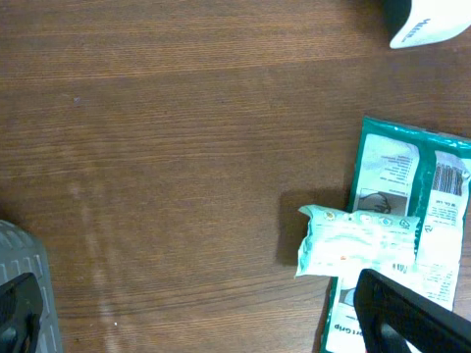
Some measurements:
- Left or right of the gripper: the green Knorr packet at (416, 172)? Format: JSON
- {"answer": "right"}
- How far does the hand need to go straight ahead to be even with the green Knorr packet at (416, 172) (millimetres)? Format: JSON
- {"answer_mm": 251}
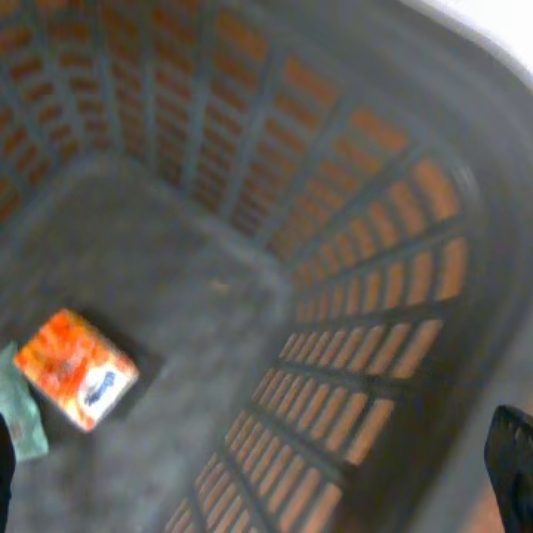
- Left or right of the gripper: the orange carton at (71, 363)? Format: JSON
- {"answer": "left"}
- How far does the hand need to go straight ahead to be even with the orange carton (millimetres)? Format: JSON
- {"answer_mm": 201}
